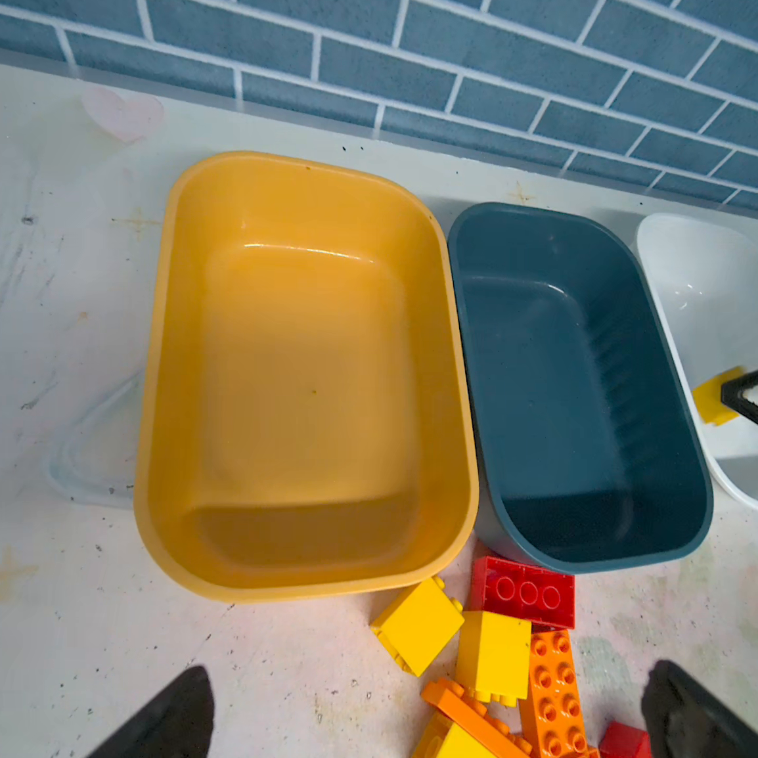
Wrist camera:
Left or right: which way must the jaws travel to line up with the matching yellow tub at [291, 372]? Left
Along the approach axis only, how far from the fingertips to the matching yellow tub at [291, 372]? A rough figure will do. 22 cm
